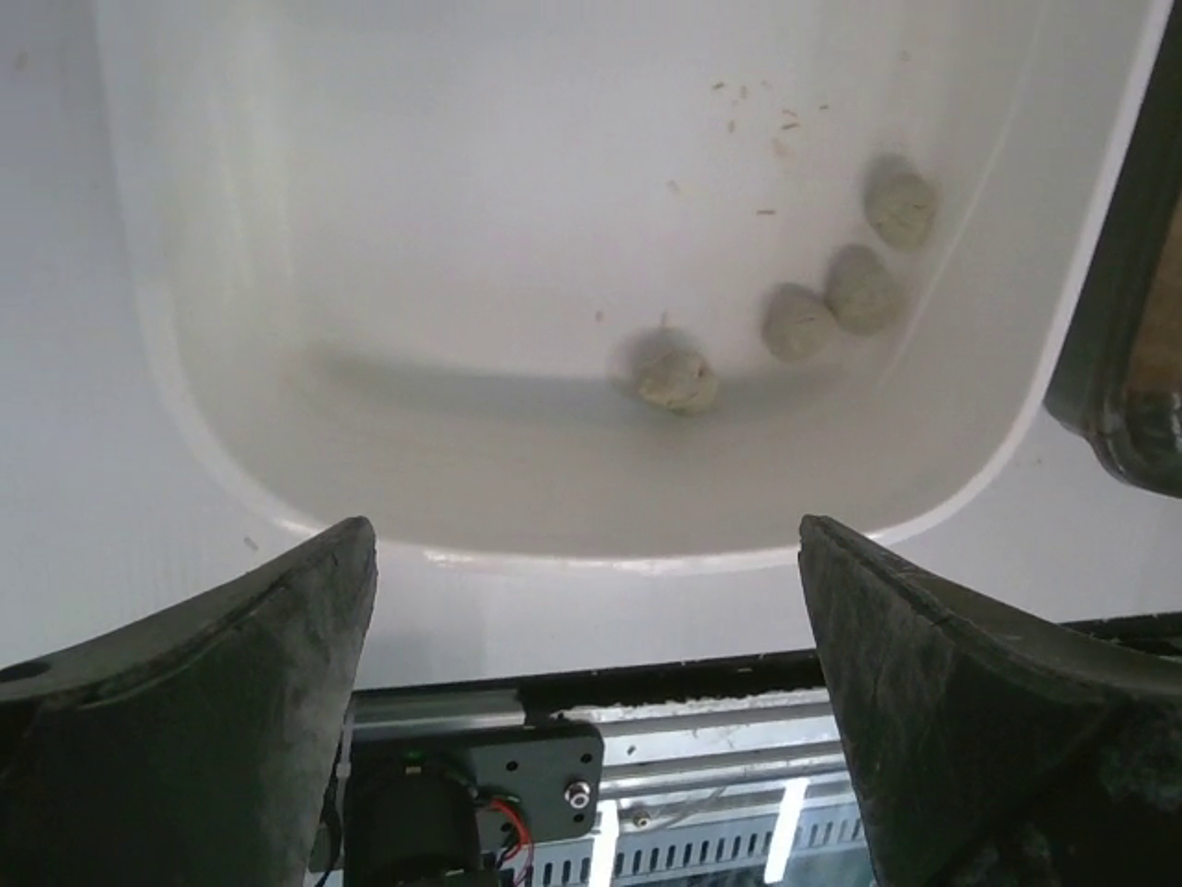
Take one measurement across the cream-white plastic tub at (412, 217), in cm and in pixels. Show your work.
True size ≈ 32.1 cm
Edges: (137, 285), (1077, 285)
Apparent size = 1077 - 137 = 940 px
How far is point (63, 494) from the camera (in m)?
0.284
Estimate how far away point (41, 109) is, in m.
0.246
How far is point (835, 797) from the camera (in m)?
0.458
